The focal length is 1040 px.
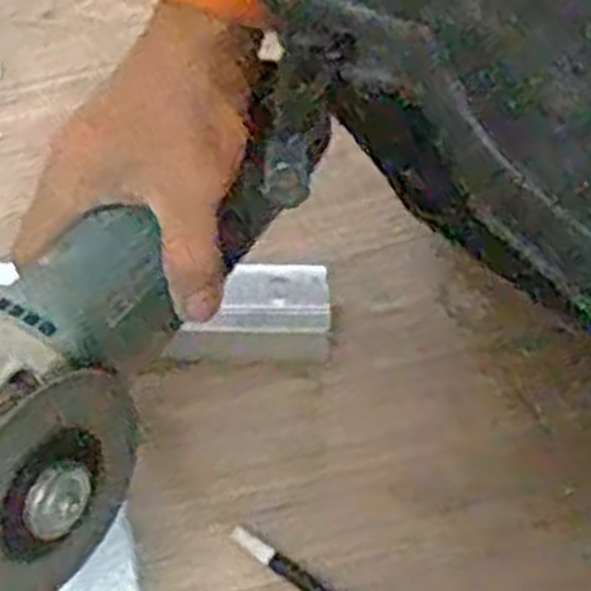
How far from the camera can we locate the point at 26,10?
676 mm

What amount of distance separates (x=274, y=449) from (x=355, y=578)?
0.075 meters

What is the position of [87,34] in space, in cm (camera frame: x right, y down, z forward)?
(-13.5, -17.0, 67.0)

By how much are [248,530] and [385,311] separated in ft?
0.483

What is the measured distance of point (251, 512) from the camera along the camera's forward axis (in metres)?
0.518

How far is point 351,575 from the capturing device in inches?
19.99

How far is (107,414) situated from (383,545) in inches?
7.86

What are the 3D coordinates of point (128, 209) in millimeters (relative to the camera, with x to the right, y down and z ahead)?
(-67, -35, 416)

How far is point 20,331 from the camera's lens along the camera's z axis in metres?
0.375

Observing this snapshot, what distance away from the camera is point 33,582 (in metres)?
0.365

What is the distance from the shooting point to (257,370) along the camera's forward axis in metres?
0.559

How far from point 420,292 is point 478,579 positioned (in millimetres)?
157

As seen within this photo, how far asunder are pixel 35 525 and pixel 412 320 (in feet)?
0.921

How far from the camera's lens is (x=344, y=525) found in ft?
1.708

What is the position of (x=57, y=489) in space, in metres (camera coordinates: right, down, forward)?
(-0.083, 0.068, 0.357)

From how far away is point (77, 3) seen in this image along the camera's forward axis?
2.226ft

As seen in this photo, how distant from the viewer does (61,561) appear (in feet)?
1.225
